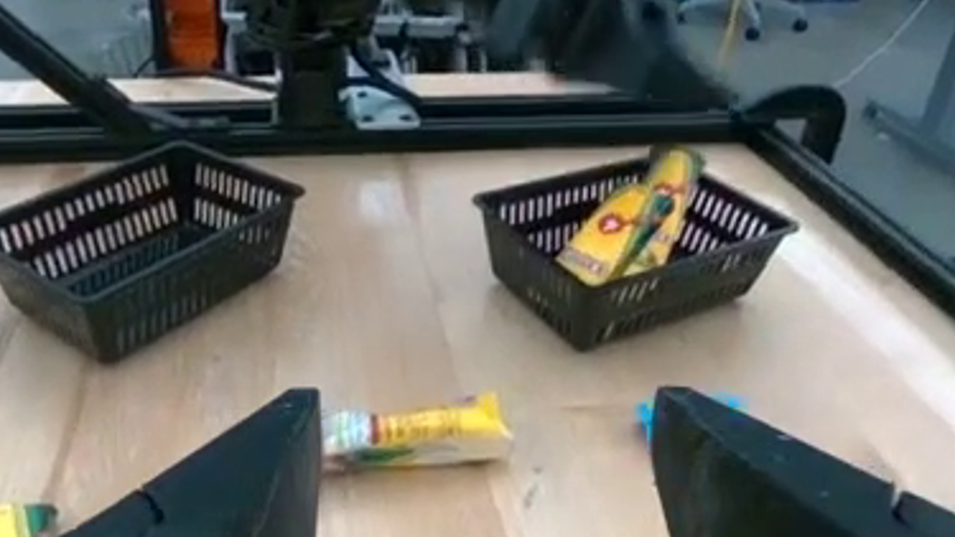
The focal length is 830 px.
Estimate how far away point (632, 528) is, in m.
0.349
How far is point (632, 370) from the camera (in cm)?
43.8
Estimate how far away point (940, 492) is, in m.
0.370
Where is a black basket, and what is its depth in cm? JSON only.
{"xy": [133, 248], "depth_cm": 51.4}
